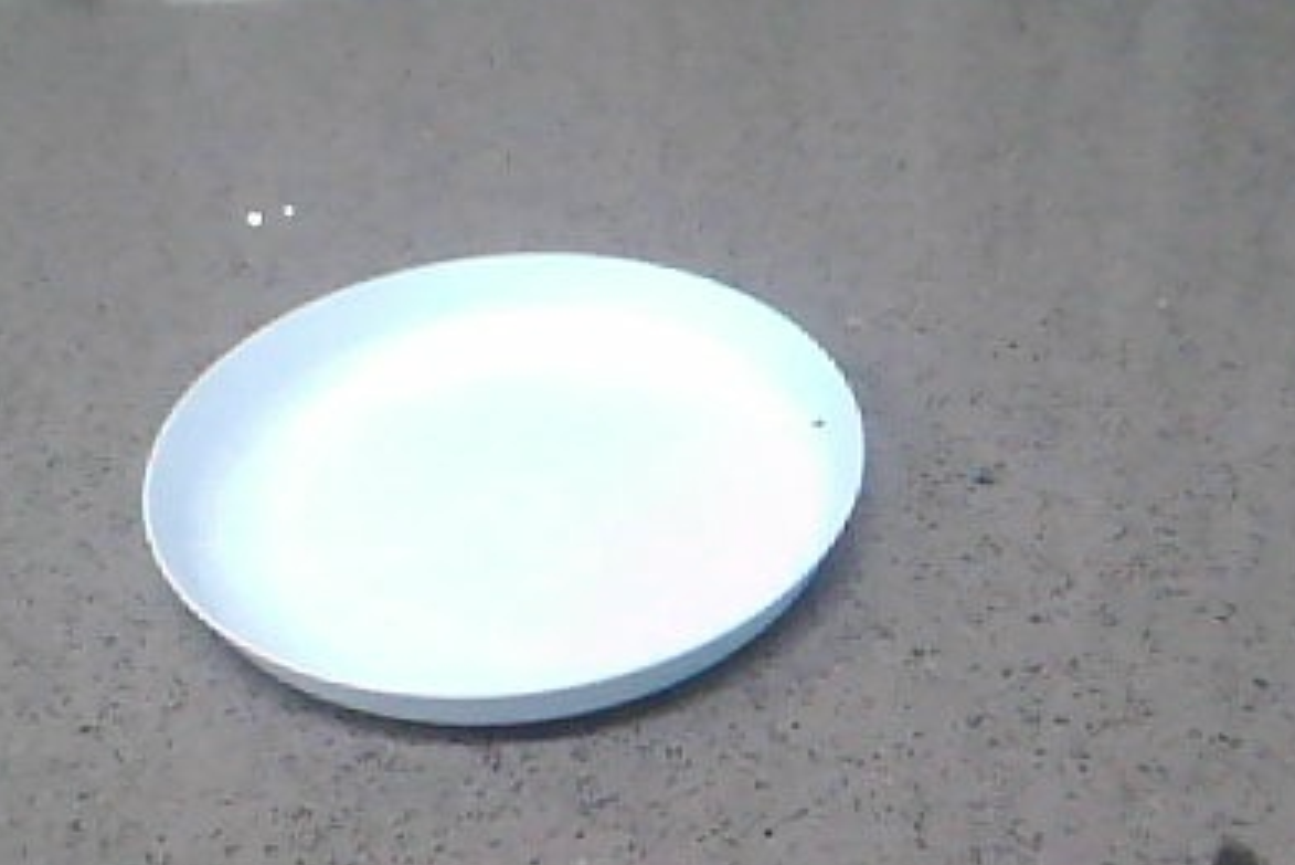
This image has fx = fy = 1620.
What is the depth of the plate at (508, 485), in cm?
41.3
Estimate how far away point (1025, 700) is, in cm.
37.9
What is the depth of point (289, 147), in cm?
59.4
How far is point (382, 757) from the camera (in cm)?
37.5
